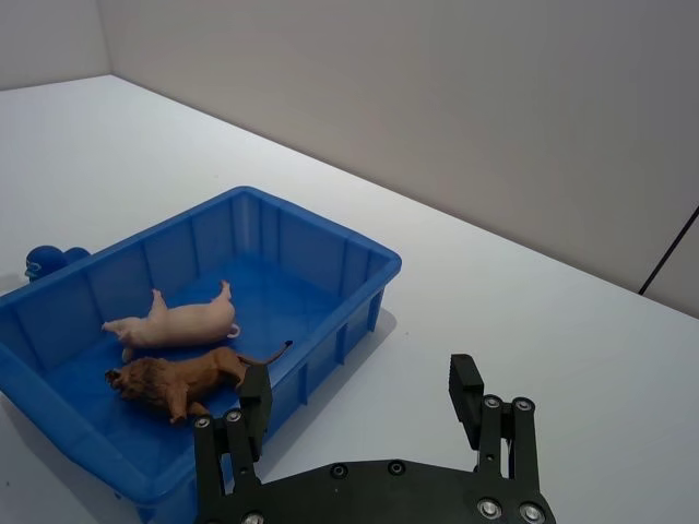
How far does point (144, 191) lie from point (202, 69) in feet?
0.958

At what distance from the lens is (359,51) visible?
20.79 inches

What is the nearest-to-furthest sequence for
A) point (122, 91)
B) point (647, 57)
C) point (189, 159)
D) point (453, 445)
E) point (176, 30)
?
point (453, 445) → point (647, 57) → point (189, 159) → point (176, 30) → point (122, 91)

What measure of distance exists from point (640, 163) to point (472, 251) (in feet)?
0.594

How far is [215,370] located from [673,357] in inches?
15.63

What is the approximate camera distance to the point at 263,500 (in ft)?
0.344

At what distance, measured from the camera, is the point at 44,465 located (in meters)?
0.259

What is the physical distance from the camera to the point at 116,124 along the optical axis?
25.84 inches

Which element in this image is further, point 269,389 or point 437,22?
point 437,22

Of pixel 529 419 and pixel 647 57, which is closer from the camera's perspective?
pixel 529 419

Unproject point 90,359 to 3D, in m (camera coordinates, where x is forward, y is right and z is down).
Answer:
(0.317, -0.191, 0.072)

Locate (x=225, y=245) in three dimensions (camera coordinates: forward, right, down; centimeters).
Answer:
(41.2, -11.6, -1.7)

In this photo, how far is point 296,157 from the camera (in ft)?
2.070

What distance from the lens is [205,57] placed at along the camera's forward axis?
0.683 meters

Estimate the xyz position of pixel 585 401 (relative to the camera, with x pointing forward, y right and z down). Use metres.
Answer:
(0.339, 0.190, 0.110)

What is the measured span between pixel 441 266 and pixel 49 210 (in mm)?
433

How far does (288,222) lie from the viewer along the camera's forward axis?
1.276 ft

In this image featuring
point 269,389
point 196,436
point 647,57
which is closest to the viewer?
point 196,436

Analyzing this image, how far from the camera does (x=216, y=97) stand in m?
0.711

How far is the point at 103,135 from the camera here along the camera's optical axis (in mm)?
622

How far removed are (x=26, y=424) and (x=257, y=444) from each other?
0.746 feet

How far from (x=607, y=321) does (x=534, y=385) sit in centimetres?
13.1

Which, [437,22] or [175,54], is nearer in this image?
[437,22]
